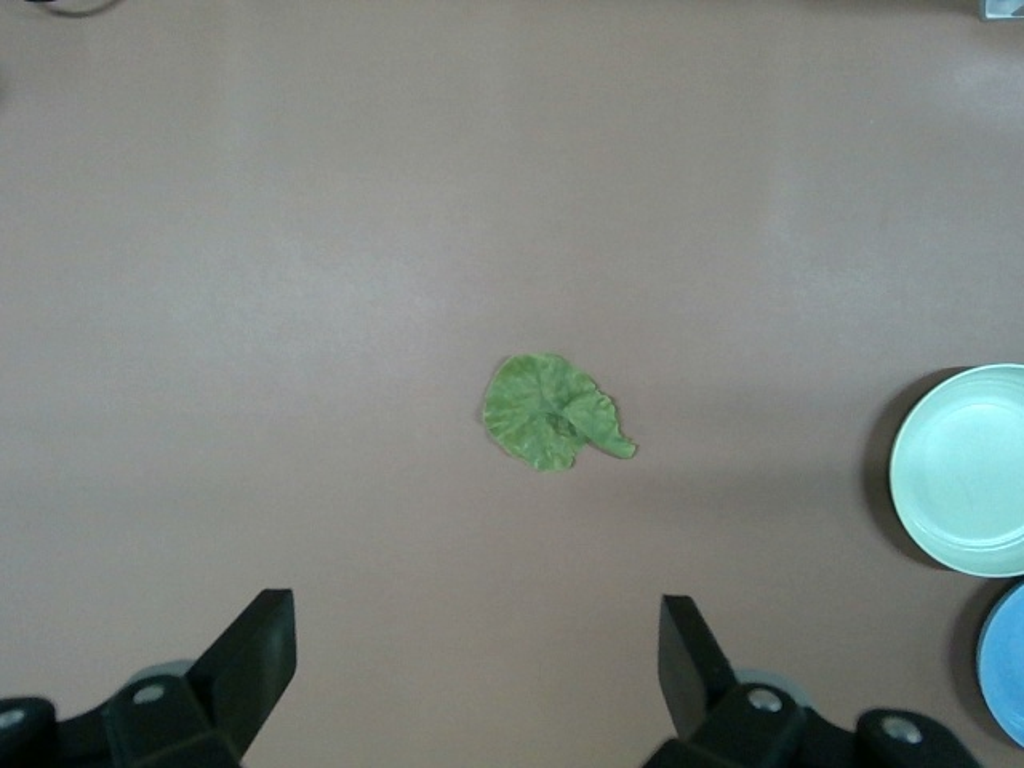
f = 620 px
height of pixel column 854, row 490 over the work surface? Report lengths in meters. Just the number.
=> 0.000
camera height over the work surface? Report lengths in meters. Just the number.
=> 0.591
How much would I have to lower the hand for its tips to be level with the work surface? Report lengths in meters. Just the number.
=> 0.432
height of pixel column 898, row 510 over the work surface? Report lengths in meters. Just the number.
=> 0.024
